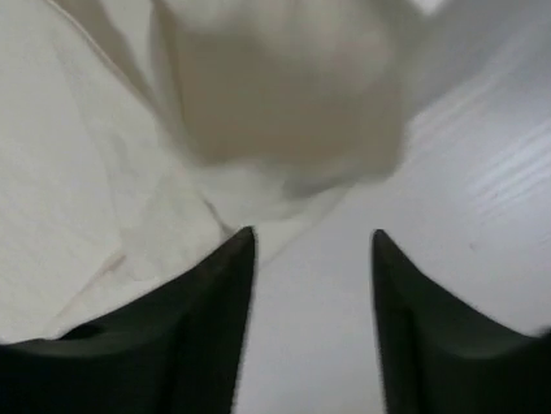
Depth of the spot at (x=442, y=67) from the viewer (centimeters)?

17.3 cm

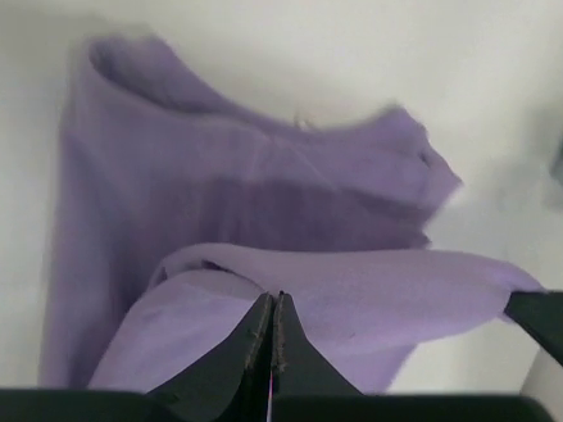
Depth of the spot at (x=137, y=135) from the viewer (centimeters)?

21.8 cm

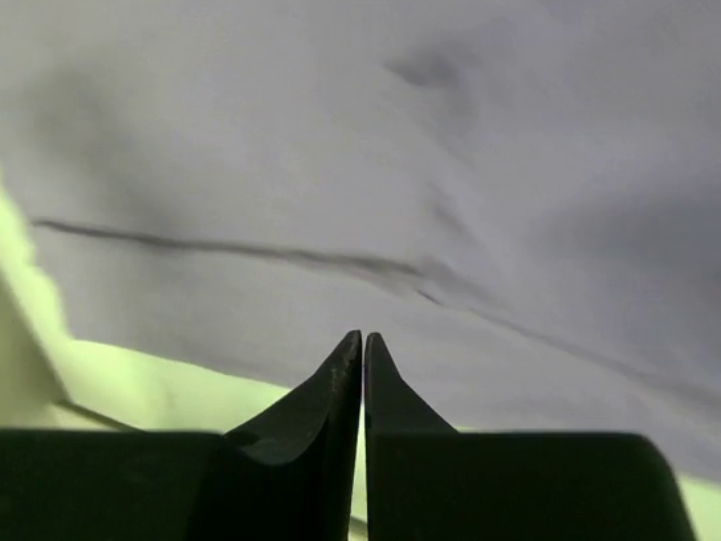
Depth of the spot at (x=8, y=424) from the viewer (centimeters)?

68.9 cm

